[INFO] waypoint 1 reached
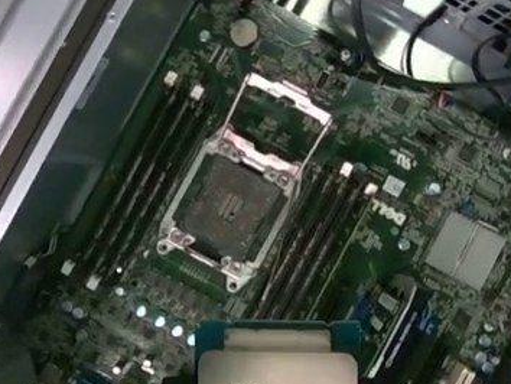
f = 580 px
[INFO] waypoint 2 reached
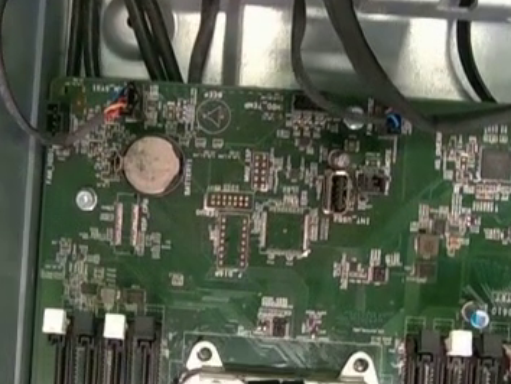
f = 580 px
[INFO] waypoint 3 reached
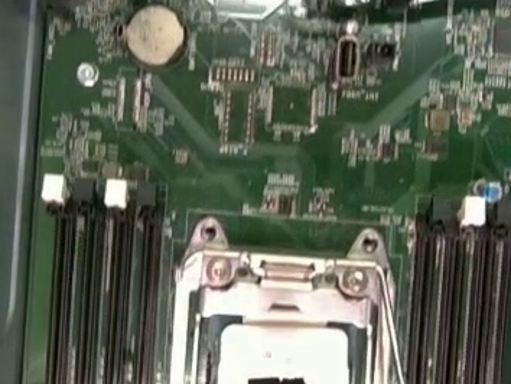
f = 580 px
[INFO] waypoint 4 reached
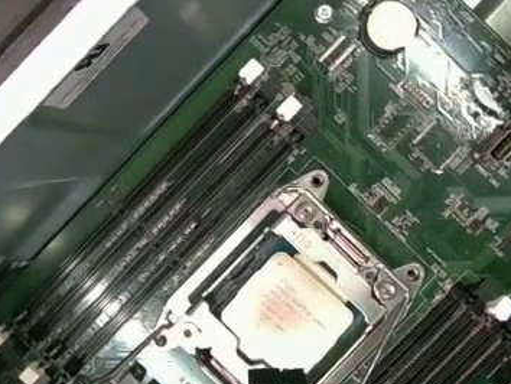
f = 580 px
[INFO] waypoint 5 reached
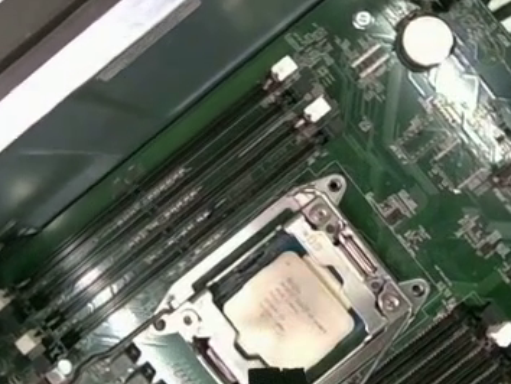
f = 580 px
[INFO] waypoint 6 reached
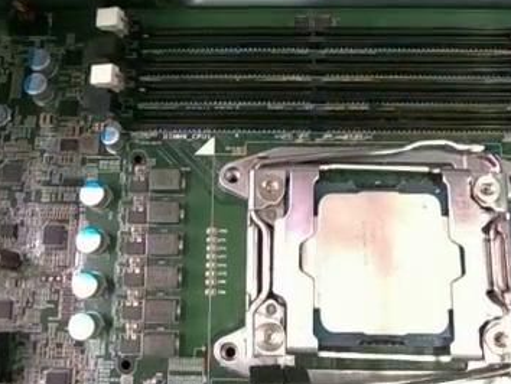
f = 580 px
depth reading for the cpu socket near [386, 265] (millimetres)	177
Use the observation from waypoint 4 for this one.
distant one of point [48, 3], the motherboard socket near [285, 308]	motherboard socket near [285, 308]
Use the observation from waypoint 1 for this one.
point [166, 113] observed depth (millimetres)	401
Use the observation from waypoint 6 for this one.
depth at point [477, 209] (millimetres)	182
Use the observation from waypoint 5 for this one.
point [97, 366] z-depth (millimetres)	244
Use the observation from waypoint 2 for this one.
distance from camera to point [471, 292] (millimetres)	207
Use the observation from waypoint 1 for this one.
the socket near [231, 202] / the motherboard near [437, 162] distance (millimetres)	149
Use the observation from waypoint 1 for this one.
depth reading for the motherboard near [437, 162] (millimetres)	408
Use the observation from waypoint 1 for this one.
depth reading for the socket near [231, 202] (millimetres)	404
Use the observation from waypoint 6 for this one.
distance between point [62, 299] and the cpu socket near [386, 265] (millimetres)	102
